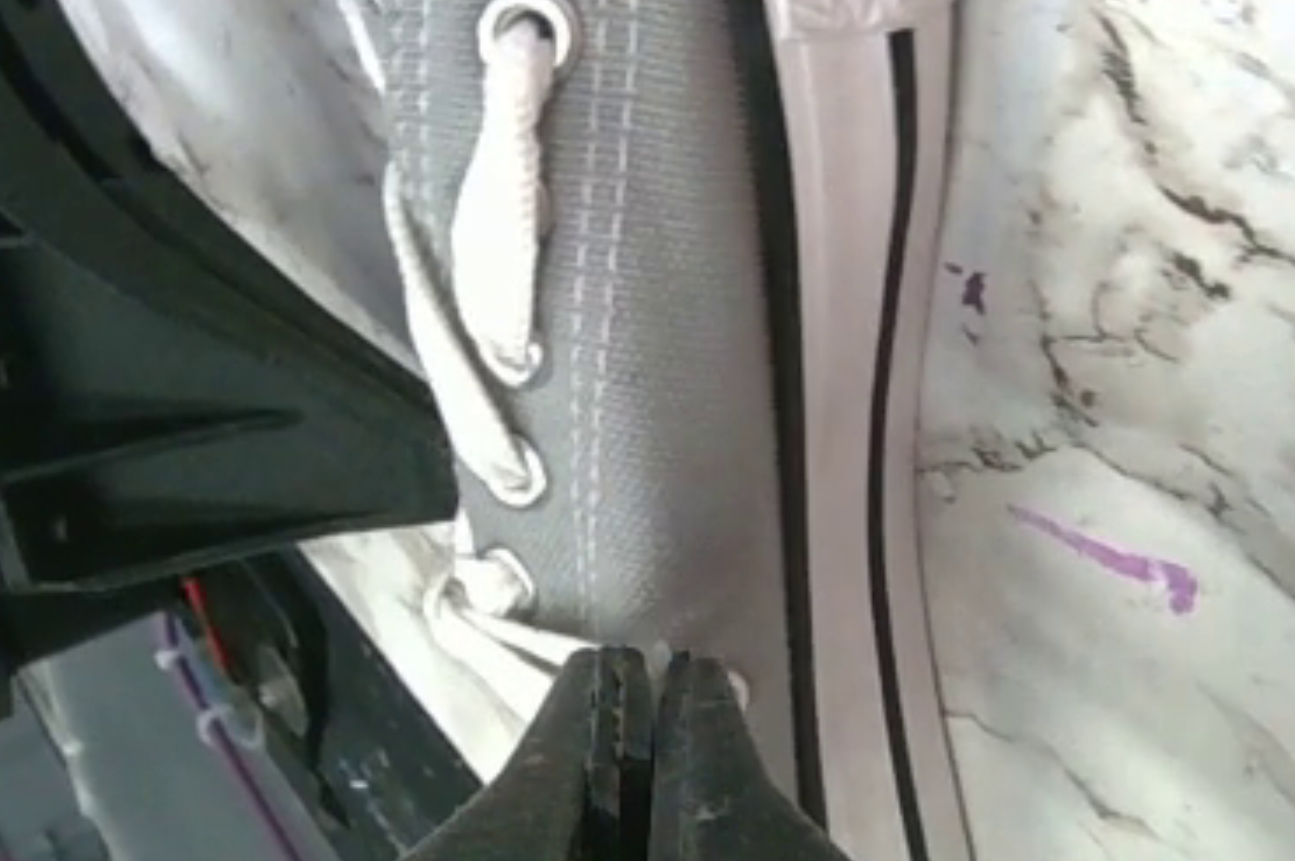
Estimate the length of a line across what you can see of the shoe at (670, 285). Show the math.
True size ~ 5.8 cm
Endpoints: (411, 325), (934, 245)
Size in pixels = sqrt((934 - 411)**2 + (325 - 245)**2) = 529 px
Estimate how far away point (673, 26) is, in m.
0.143
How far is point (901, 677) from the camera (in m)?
0.200
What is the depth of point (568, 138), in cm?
14.8
